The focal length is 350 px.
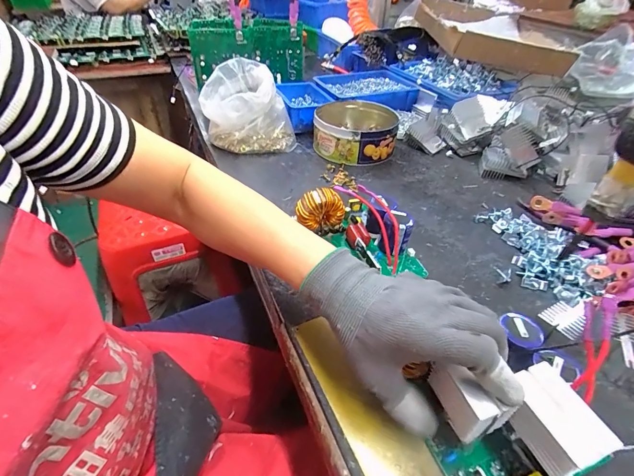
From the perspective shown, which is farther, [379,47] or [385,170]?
[379,47]

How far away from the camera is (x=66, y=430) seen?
9.22 inches

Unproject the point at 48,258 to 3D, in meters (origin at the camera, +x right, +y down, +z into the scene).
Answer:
(-0.172, 0.013, 0.222)

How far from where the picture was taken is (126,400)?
277mm

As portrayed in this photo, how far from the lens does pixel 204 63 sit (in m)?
0.775

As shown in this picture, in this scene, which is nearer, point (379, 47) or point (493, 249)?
point (493, 249)

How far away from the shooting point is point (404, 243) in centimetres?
41.1

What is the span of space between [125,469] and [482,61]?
34.62 inches

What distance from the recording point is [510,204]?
0.511 metres

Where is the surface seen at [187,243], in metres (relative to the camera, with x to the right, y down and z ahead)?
(-0.339, 0.014, 0.911)

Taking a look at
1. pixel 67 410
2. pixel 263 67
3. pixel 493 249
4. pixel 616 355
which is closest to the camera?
pixel 67 410

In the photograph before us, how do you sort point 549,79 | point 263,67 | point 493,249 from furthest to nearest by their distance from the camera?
point 549,79 → point 263,67 → point 493,249

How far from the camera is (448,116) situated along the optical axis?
25.36 inches

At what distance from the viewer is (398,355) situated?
0.227 meters

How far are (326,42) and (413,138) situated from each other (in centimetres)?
68.9

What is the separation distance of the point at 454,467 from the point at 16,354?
28.7 centimetres

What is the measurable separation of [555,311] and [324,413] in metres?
0.241

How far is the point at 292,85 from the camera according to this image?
80.7 cm

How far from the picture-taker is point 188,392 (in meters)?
0.414

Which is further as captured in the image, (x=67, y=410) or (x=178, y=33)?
(x=178, y=33)

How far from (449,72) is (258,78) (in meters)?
0.407

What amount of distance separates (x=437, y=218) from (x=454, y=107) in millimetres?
260

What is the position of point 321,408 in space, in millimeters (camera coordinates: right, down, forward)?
(4, 141, 286)
